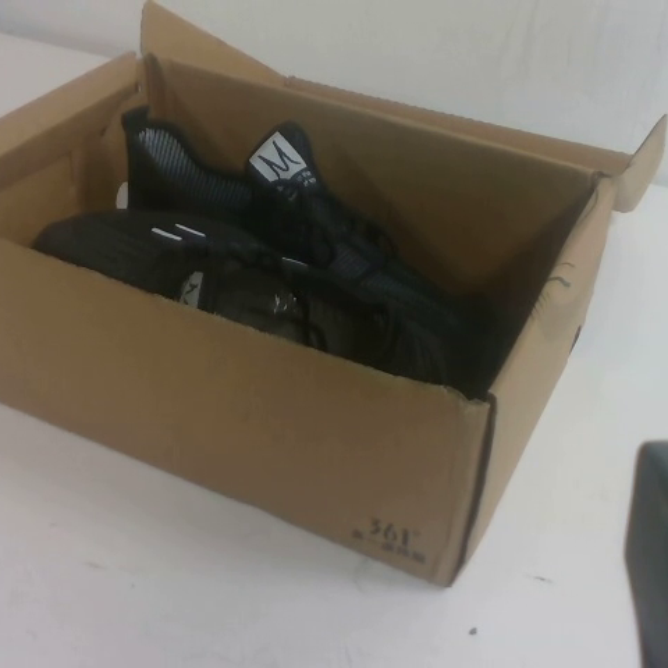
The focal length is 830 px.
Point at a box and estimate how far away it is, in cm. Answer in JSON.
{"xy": [393, 466], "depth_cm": 35.6}
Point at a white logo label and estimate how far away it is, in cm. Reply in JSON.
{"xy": [276, 160], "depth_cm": 48.3}
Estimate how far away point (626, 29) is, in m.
0.650
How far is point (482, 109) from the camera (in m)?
0.734
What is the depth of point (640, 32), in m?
0.647
